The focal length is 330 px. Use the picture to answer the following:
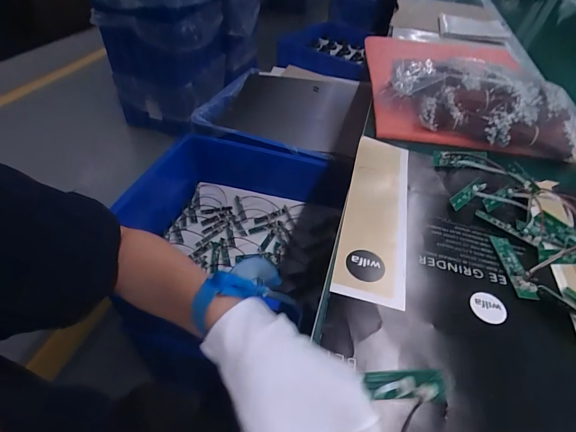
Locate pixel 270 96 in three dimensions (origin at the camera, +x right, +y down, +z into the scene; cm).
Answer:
(-5.6, -38.1, 106.7)

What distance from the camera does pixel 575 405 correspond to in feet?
0.932

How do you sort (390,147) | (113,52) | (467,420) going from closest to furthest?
1. (467,420)
2. (390,147)
3. (113,52)

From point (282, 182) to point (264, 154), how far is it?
88 mm

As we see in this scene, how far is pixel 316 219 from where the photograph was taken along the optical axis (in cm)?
84.5

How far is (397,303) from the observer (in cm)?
32.9

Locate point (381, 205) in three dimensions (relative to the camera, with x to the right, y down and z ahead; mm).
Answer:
(121, -14, 434)

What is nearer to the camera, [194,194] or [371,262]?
[371,262]

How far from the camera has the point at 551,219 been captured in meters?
0.416

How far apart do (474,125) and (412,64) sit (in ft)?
0.496

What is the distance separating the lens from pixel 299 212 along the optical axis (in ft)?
2.891

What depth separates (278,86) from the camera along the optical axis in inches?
43.26

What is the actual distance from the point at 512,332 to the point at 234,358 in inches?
11.15

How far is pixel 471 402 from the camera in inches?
10.82

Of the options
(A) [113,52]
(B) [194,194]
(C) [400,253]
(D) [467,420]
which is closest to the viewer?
(D) [467,420]

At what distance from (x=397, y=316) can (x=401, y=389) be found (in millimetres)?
111

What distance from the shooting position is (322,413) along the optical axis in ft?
0.566

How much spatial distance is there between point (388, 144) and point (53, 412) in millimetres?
534

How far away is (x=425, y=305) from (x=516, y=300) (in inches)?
3.97

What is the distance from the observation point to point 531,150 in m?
0.543

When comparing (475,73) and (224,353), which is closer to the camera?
(224,353)

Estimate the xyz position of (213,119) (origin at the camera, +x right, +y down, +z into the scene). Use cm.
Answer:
(-21.6, -28.1, 97.3)
